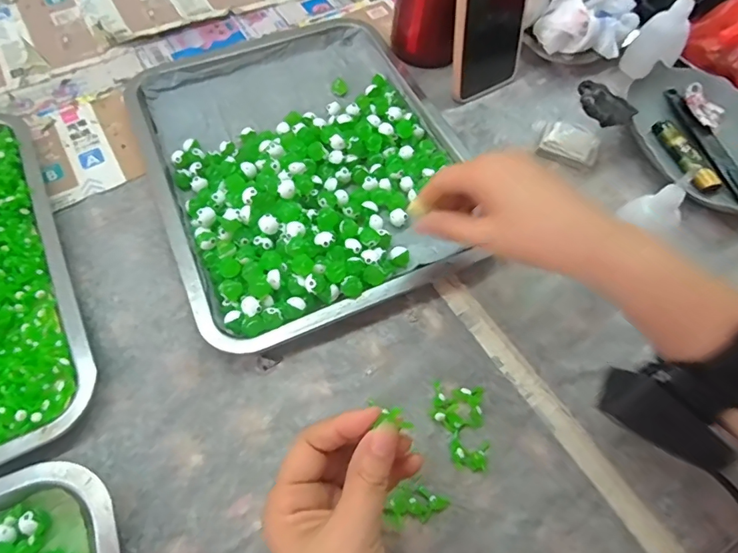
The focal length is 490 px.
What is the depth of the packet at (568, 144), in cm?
45.5
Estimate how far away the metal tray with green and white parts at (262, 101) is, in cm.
43.6
